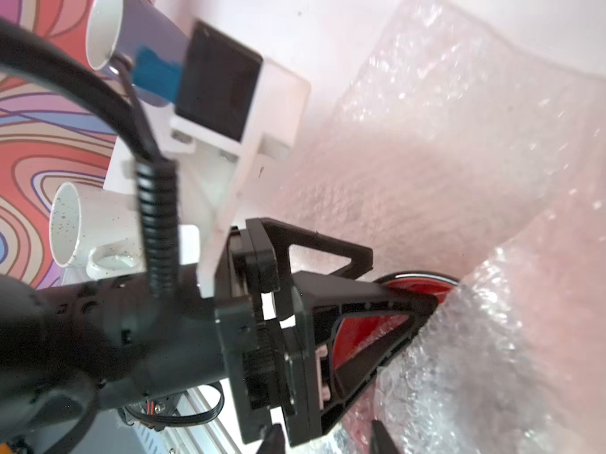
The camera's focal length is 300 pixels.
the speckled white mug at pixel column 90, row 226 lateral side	left
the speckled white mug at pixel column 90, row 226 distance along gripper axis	23.6 cm
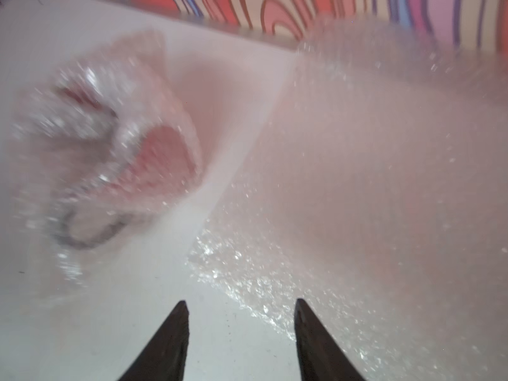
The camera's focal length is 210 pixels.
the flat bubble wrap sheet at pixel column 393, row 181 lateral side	right
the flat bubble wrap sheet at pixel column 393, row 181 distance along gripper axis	12.5 cm
